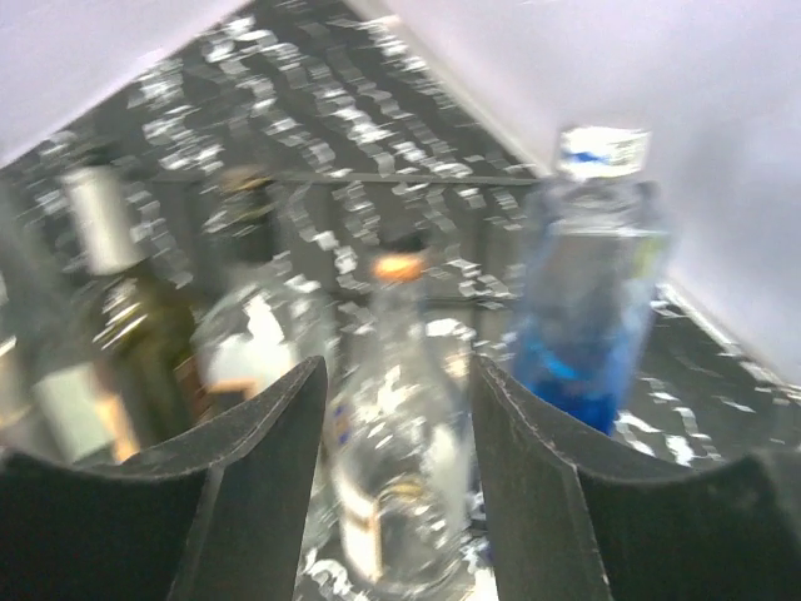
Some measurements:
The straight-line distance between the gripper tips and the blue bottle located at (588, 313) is 12.0 centimetres.
